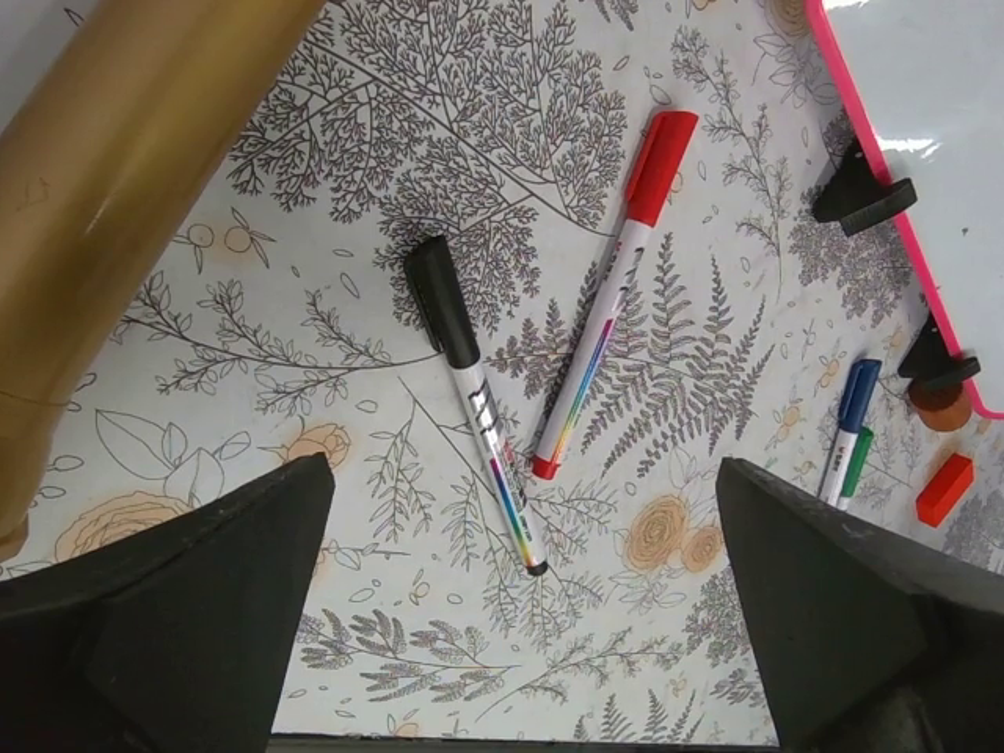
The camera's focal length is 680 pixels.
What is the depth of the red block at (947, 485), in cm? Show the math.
True size ≈ 5.5 cm
Opposite edges: (920, 520), (968, 460)
Size in the image = √((968 - 920)² + (520 - 460)²) = 77 px
Distance = focal length × true size / size in the image = 680 × 5.5 / 77 = 48.6 cm
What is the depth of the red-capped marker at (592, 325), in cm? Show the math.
True size ≈ 13.9 cm
Opposite edges: (533, 474), (678, 112)
Size in the image = √((678 - 533)² + (474 - 112)²) = 390 px
Distance = focal length × true size / size in the image = 680 × 13.9 / 390 = 24.2 cm
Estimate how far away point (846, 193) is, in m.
0.29
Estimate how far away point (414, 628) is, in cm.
25.2
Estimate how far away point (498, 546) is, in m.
0.26
